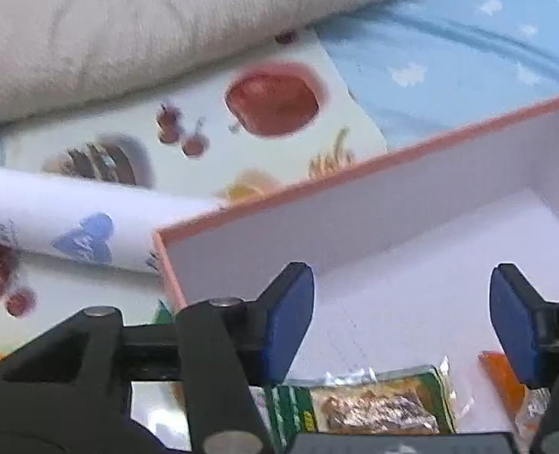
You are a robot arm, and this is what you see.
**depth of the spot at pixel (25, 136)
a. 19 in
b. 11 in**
a.

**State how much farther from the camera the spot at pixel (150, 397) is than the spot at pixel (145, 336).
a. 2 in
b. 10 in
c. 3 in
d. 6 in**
b.

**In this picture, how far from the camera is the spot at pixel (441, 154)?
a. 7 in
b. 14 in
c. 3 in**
b.

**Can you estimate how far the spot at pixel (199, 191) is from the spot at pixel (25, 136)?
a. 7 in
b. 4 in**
a.

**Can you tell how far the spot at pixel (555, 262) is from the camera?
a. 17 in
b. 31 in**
a.

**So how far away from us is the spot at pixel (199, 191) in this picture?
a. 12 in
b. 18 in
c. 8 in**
b.

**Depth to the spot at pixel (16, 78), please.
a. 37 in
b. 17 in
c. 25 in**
b.

